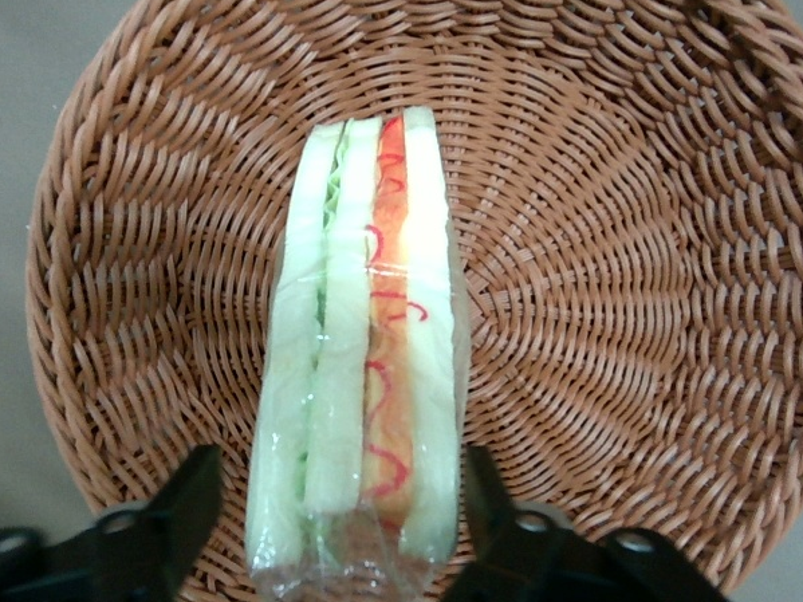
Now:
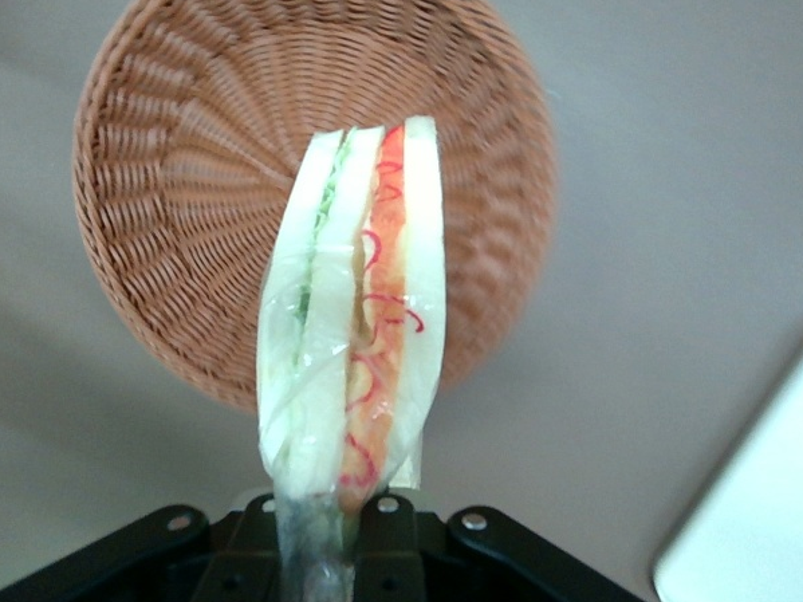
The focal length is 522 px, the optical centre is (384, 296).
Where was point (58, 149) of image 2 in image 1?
[16, 148]
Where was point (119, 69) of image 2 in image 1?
[169, 42]
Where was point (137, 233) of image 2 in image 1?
[127, 318]
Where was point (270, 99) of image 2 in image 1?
hidden
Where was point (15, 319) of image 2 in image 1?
out of view
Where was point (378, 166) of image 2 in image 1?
moved
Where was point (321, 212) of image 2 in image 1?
moved
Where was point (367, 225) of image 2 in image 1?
moved
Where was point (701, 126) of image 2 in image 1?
out of view
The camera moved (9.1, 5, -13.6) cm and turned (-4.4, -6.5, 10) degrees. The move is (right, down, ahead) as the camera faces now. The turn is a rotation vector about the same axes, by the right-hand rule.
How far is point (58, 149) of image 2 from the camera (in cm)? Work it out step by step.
Match in image 1: (16, 148)
Lens distortion: small
Without the rotation = (16, 148) rotated by (4.4, 6.5, -10) degrees = (70, 175)
Parallax in y = 175 - 149 = 26 px
Pixels from centre = 175 - 296 = -121 px
Depth = (focal length * move down - pixels from centre * move ahead) / parallax = (522 * 5 - (-121) * (-13.6)) / 26 = (2610 - 1645.6) / 26 = 964.4 / 26 = 37.1 cm
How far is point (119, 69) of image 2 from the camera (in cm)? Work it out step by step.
Match in image 1: (169, 42)
Lens distortion: small
Without the rotation = (169, 42) rotated by (4.4, 6.5, -10) degrees = (185, 40)
Parallax in x = 185 - 119 = 66 px
Pixels from centre = 185 - 384 = -199 px
Depth = (focal length * move right - pixels from centre * move ahead) / parallax = (522 * 9.1 - (-199) * (-13.6)) / 66 = (4750.2 - 2706.4) / 66 = 2043.8 / 66 = 31.0 cm
